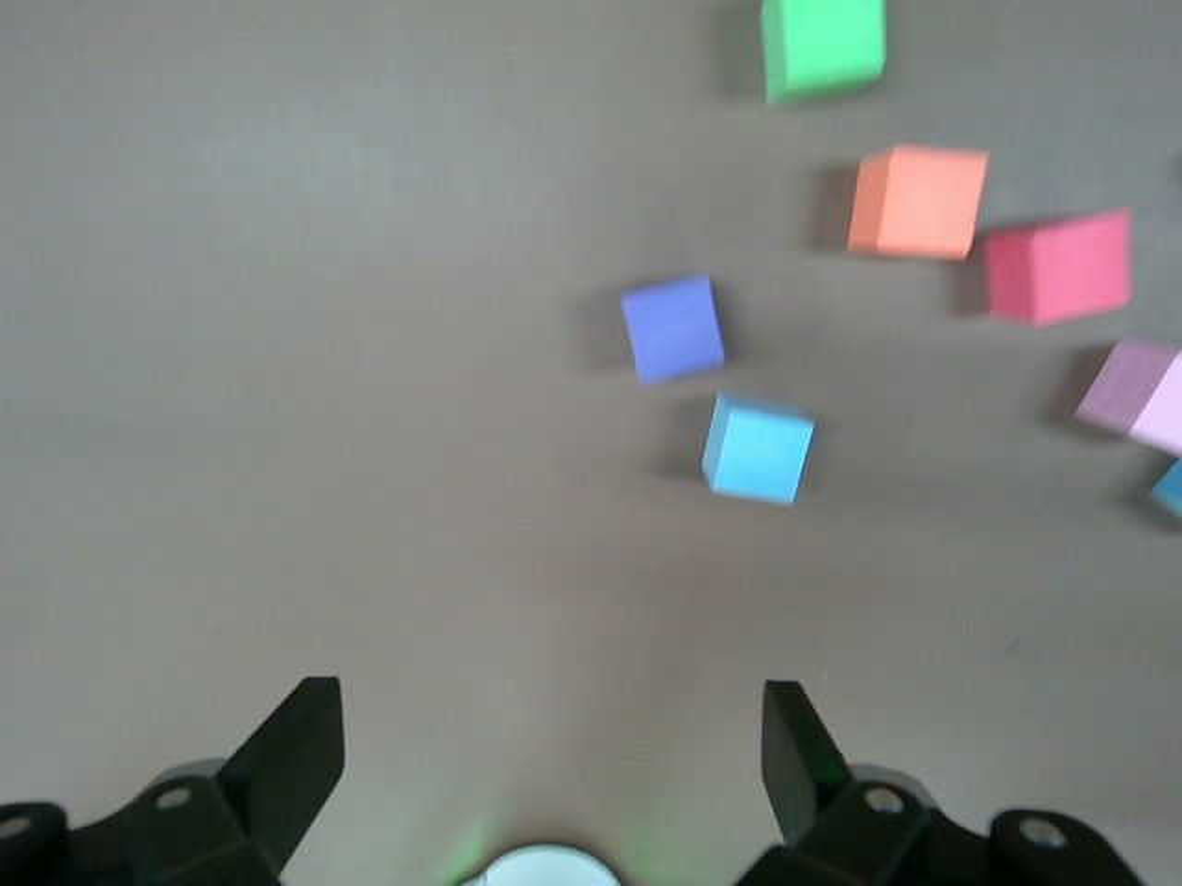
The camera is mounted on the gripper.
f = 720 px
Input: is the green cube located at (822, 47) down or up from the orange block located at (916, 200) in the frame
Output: up
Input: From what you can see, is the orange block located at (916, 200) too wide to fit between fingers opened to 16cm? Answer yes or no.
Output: no
